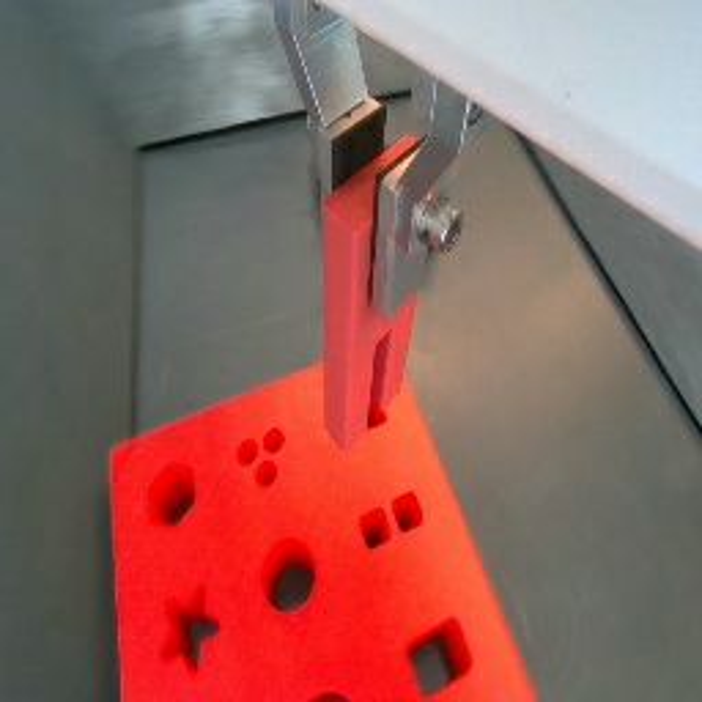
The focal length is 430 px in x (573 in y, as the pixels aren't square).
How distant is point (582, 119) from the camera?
2.43 inches

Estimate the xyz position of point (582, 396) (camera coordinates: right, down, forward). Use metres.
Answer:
(0.225, 0.030, 0.400)

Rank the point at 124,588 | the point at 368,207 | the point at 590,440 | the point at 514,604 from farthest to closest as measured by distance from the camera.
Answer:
the point at 590,440, the point at 514,604, the point at 124,588, the point at 368,207

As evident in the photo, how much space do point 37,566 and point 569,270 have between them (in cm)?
51.8

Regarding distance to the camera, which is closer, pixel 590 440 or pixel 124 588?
pixel 124 588

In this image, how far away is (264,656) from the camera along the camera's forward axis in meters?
0.261

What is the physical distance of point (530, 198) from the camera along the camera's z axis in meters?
0.520

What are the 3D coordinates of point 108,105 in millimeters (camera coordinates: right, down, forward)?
(-293, -233, 532)

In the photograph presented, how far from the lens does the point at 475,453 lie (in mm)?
374

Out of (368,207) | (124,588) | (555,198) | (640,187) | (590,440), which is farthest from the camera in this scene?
(555,198)

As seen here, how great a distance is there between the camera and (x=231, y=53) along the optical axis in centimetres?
55.6

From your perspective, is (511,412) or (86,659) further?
(511,412)

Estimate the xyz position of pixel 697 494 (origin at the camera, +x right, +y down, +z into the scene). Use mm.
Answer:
(299, 89, 359)

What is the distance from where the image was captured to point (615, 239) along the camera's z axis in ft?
1.511

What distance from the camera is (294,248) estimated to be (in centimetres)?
48.2

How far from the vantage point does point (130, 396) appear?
389 millimetres

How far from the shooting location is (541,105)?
65mm

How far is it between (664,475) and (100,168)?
0.610m

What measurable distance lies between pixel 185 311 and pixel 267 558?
0.233 metres

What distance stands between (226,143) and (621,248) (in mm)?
481

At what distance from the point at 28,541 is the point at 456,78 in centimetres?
33.3

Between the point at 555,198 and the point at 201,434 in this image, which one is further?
the point at 555,198

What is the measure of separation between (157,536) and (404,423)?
0.611ft
